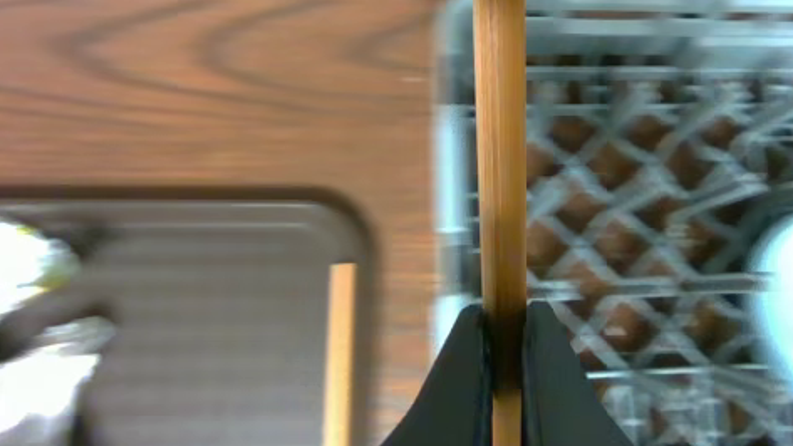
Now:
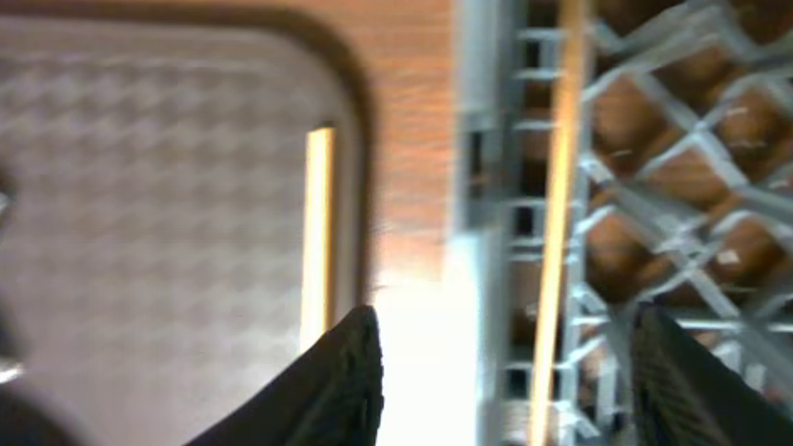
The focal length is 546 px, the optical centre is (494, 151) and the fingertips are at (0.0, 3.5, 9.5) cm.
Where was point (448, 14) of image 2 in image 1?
[426, 188]
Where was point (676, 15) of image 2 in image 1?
[559, 178]
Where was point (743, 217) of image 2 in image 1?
[619, 301]
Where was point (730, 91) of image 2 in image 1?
[598, 221]
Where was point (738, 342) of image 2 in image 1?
[630, 386]
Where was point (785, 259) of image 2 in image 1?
[649, 326]
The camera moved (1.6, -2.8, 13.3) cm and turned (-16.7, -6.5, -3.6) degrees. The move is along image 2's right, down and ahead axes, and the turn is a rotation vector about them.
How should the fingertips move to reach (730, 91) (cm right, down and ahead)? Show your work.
Same point in image 1: (598, 221)
Lens distortion: small
With the camera's turn undone = (598, 221) rotated by (16.7, 6.5, 3.6) degrees = (665, 69)
Parallax in x = 665 - 730 = -65 px
Pixels from centre = 665 - 494 = 171 px
Depth = (focal length * move right - pixels from centre * move ahead) / parallax = (546 * 1.6 - 171 * 13.3) / (-65) = (873.6 - 2274.3) / (-65) = -1400.7 / (-65) = 21.5 cm
Right of the camera = (x - centre x) * depth / focal length = (730 - 494) * 21.5 / 546 = 9.3 cm
Down from the camera = (y - centre y) * depth / focal length = (91 - 151) * 21.5 / 546 = -2.4 cm
Offset = (right, down, depth) - fingertips = (9.3, -2.4, 21.5) - (0.0, 3.5, 9.5) = (9.3, -5.9, 12.0) cm
Between the fingers? no
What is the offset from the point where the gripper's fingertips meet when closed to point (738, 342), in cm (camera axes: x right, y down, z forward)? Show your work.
Same point in image 1: (630, 386)
Lens distortion: small
With the camera's turn undone = (630, 386) rotated by (16.7, 6.5, 3.6) degrees = (675, 228)
Parallax in y = 228 - 342 = -114 px
Pixels from centre = 228 - 151 = 77 px
Depth = (focal length * move down - pixels from centre * move ahead) / parallax = (546 * (-2.8) - 77 * 13.3) / (-114) = (-1528.8 - 1024.1) / (-114) = -2552.9 / (-114) = 22.4 cm
Right of the camera = (x - centre x) * depth / focal length = (738 - 494) * 22.4 / 546 = 10.0 cm
Down from the camera = (y - centre y) * depth / focal length = (342 - 151) * 22.4 / 546 = 7.8 cm
Offset = (right, down, depth) - fingertips = (10.0, 7.8, 22.4) - (0.0, 3.5, 9.5) = (10.0, 4.3, 12.9) cm
Between the fingers? no
